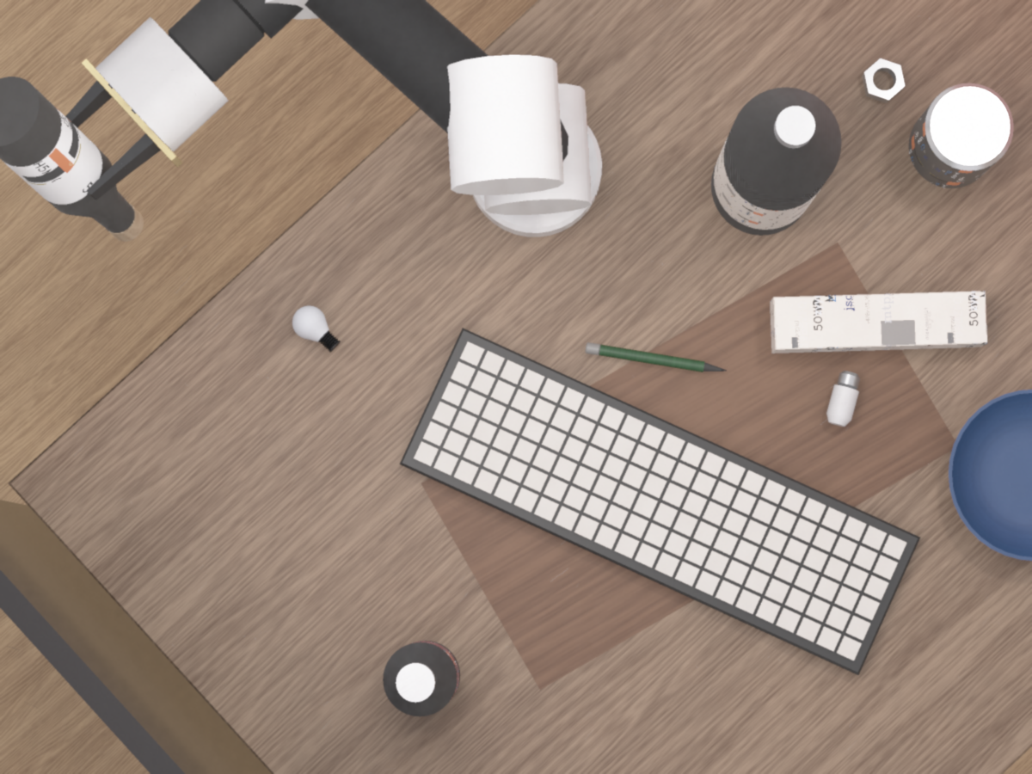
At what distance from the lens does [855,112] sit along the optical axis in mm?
2479

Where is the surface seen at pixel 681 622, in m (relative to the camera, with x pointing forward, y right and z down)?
(2.445, 0.143, 0.203)

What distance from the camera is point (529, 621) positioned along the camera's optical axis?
244.5 cm

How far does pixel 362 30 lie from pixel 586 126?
0.715ft

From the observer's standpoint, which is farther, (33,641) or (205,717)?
(205,717)

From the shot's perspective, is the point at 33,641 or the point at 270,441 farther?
the point at 270,441

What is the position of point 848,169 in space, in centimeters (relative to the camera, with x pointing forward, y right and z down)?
(247.5, 29.0, -19.0)

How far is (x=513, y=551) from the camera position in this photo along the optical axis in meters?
2.449

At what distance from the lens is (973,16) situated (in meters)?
2.485

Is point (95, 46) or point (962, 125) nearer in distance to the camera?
point (962, 125)

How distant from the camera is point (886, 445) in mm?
2456

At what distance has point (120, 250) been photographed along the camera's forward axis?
3336 millimetres

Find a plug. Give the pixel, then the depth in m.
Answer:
(844, 399), 2.437 m

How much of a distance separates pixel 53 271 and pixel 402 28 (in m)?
1.191

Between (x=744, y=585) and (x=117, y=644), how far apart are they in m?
0.547

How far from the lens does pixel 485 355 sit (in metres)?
2.449

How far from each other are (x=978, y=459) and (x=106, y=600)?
2.682ft

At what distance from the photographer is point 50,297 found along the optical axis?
3332 millimetres
